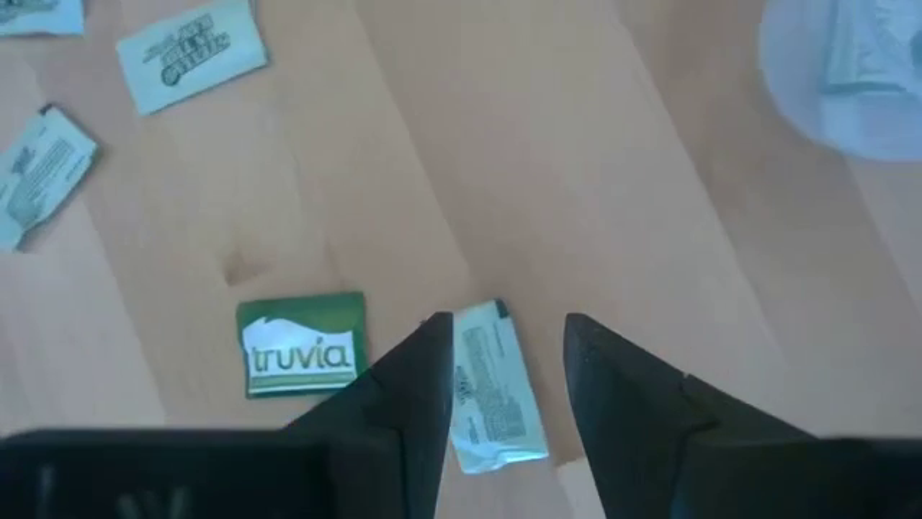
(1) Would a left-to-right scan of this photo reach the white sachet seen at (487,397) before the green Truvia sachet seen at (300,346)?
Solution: no
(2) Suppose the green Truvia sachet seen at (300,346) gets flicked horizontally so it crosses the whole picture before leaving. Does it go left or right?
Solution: right
